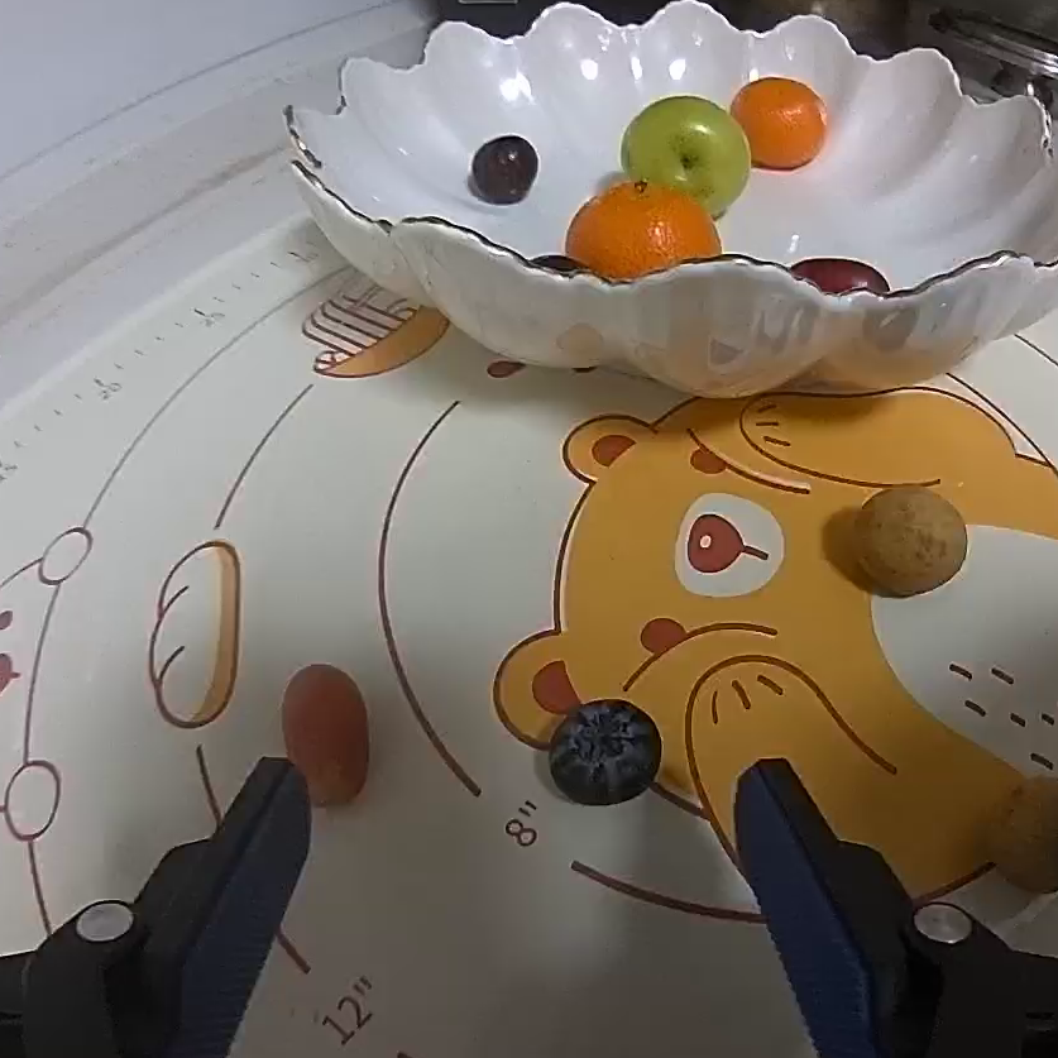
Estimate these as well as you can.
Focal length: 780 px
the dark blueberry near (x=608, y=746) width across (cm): 2.1
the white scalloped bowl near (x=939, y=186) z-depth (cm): 26.3
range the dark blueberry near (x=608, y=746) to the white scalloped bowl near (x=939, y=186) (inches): 11.0
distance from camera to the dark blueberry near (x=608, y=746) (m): 0.141
